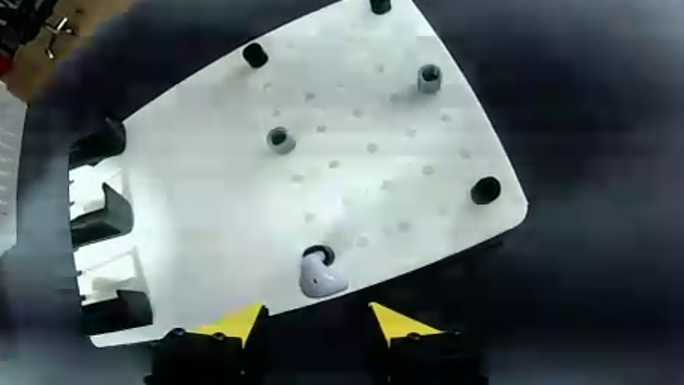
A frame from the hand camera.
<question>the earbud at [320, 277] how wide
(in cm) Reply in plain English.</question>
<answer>It measures about 1.4 centimeters.</answer>
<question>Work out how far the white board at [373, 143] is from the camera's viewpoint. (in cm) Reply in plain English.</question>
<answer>I'd estimate 15.0 centimeters.</answer>
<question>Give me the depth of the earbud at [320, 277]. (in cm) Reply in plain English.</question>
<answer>It's 11.6 centimeters away.</answer>
